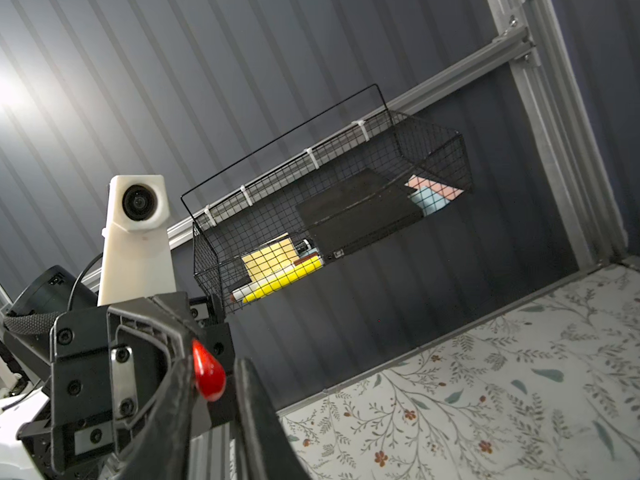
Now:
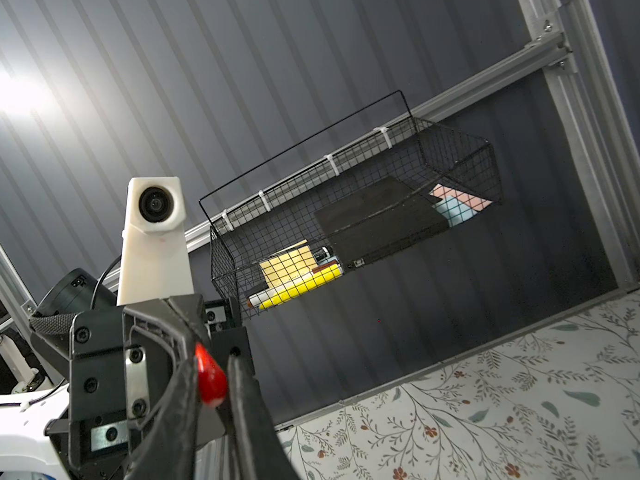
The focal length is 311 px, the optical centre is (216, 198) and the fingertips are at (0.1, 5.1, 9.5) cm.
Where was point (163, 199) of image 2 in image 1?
[146, 197]
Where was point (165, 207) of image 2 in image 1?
[149, 205]
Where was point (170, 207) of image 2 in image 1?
[154, 205]
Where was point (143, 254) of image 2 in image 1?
[125, 252]
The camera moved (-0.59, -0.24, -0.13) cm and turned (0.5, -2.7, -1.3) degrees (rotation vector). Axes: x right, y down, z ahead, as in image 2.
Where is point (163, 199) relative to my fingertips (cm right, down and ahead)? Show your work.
Match in image 1: (146, 197)
Lens distortion: small
Corrected for the turn = (146, 197) rotated by (-0.5, 2.7, 1.3) degrees = (161, 198)
Disparity in x = 161 - 163 = -2 px, too small to triangulate
Depth by eye: about 18.3 cm
Right of the camera = (x - centre x) * depth / focal length = (163 - 216) * 18.3 / 311 = -3.1 cm
Down from the camera = (y - centre y) * depth / focal length = (199 - 198) * 18.3 / 311 = 0.1 cm
Offset = (right, down, depth) - fingertips = (-3.1, 0.1, 18.3) - (0.1, 5.1, 9.5) = (-3.2, -5.0, 8.8) cm
Is that point where the fingertips would close? no
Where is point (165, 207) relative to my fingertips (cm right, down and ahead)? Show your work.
Match in image 1: (149, 205)
Lens distortion: small
Corrected for the turn = (149, 205) rotated by (-0.5, 2.7, 1.3) degrees = (164, 206)
Disparity in x = 164 - 165 = -1 px, too small to triangulate
Depth by eye: about 18.3 cm
Right of the camera = (x - centre x) * depth / focal length = (165 - 216) * 18.3 / 311 = -3.0 cm
Down from the camera = (y - centre y) * depth / focal length = (207 - 198) * 18.3 / 311 = 0.5 cm
Offset = (right, down, depth) - fingertips = (-3.0, 0.5, 18.3) - (0.1, 5.1, 9.5) = (-3.1, -4.6, 8.8) cm
Is that point where the fingertips would close? no
